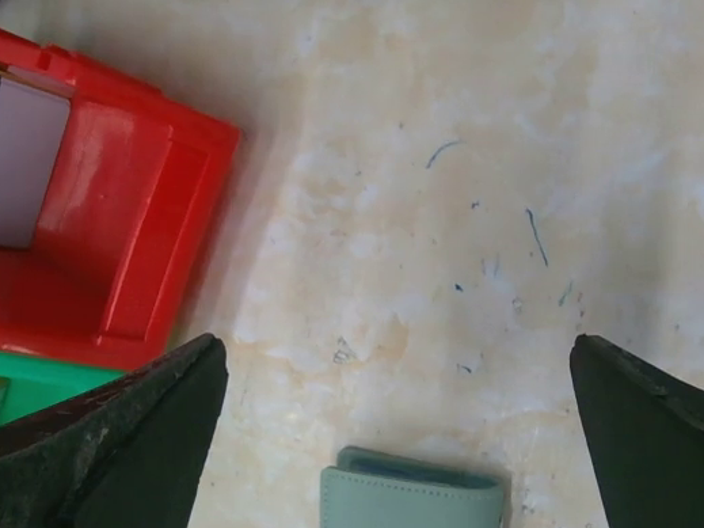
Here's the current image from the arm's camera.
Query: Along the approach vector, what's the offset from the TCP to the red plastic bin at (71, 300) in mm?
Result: 91 mm
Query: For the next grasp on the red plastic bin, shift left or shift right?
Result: left
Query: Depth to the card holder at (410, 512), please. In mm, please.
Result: 237 mm
